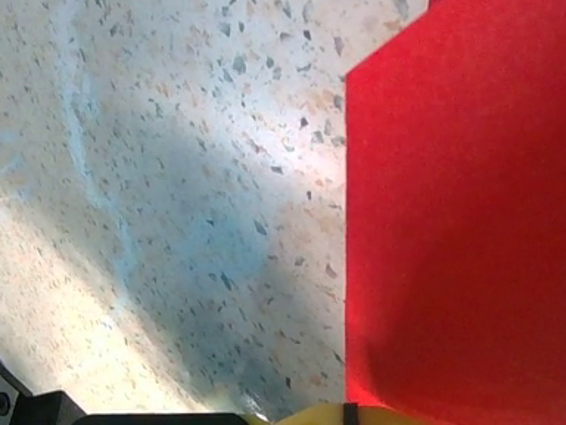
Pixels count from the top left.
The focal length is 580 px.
(1) When you look at this photo, can you tell me which of the two, pixel 559,189 or pixel 375,247, is positioned farther away from the camera that took it?
Solution: Pixel 375,247.
(2) Pixel 260,25 and pixel 62,233: which one is nearer to the camera?
Solution: Pixel 260,25.
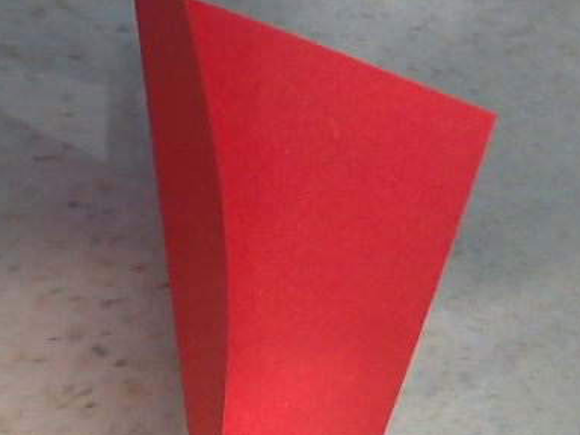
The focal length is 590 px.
(3) When you look at this photo, can you tell me which of the two, pixel 559,123 or pixel 405,37, is positioned farther away from the camera that took it?
Solution: Pixel 559,123.
(4) Pixel 15,11 and pixel 556,274: which one is nearer to the camera?
Solution: Pixel 15,11.
